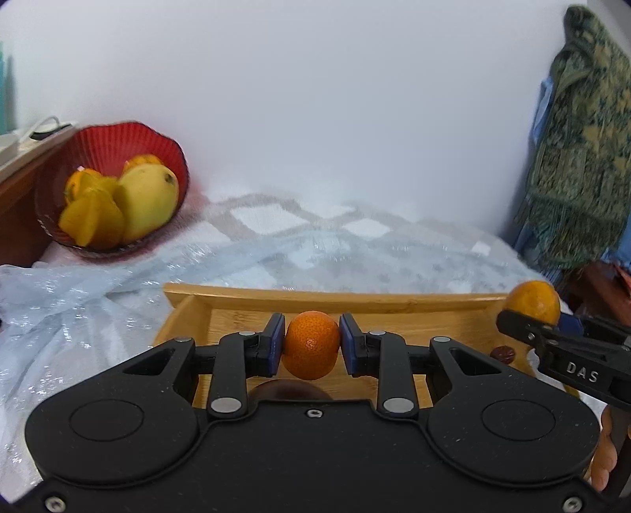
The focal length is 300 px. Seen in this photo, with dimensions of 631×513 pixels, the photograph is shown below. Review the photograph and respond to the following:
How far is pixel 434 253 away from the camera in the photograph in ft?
1.37

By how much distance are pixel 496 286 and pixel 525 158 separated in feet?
1.28

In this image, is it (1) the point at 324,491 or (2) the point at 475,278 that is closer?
(1) the point at 324,491

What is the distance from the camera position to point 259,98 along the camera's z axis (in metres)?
0.42

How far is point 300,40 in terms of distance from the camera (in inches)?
14.52

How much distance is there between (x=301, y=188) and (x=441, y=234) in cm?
27.0

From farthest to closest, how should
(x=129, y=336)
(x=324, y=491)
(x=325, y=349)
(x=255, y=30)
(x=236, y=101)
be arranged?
(x=236, y=101)
(x=255, y=30)
(x=129, y=336)
(x=325, y=349)
(x=324, y=491)

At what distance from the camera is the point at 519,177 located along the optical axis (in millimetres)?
570

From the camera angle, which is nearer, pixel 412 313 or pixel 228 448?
pixel 228 448

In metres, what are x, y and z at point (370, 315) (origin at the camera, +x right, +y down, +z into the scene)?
(0.053, 0.063, 0.272)

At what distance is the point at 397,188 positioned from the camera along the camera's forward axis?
550 mm

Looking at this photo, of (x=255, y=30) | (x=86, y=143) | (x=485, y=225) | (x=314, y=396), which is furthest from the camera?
(x=485, y=225)

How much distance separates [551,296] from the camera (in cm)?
16.9

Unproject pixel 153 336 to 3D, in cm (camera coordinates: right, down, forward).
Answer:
(-13.3, 7.3, 21.0)

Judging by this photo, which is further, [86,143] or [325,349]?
[86,143]

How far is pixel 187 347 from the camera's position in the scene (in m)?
0.09

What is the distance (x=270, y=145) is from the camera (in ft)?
1.53

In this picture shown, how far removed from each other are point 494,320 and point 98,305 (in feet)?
1.35

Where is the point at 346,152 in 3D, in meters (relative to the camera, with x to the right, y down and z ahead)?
(0.057, -0.166, 0.493)

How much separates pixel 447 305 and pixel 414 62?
39.6 cm

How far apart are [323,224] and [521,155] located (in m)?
0.51

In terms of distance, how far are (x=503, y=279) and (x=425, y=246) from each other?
0.477 feet

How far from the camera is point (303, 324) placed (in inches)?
5.27
